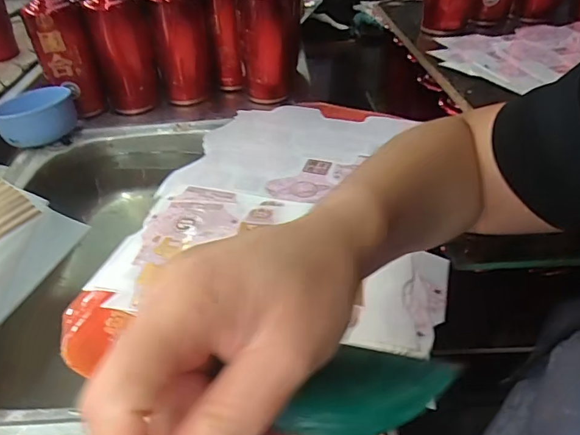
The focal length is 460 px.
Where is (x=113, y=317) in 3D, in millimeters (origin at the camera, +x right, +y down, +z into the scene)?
(-149, 84, 381)

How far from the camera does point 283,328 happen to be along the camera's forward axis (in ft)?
0.500

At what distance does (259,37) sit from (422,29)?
0.311 metres

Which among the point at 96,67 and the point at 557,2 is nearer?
the point at 96,67

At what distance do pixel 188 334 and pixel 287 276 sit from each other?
3.8 centimetres

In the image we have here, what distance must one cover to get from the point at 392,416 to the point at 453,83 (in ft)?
1.842

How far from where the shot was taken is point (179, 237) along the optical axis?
0.452 metres

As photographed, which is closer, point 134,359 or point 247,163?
point 134,359

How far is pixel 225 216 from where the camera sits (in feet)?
1.564

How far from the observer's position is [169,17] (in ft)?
2.045

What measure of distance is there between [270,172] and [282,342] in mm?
413

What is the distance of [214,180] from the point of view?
0.545 metres

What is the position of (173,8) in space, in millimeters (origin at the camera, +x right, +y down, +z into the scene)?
(-161, -288, 611)

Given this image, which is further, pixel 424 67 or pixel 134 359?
pixel 424 67

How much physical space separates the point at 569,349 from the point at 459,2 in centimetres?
69.2

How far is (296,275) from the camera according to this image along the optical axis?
0.522 ft

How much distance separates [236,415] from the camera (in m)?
0.142

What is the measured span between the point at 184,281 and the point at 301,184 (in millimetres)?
385

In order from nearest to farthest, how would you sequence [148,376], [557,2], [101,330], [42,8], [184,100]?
[148,376] < [101,330] < [42,8] < [184,100] < [557,2]

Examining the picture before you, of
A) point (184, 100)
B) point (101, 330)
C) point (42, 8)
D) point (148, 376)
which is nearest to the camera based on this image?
point (148, 376)

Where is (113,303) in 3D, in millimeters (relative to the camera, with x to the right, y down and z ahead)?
(-153, 75, 393)

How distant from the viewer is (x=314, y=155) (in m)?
0.571

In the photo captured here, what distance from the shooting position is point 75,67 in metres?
0.613
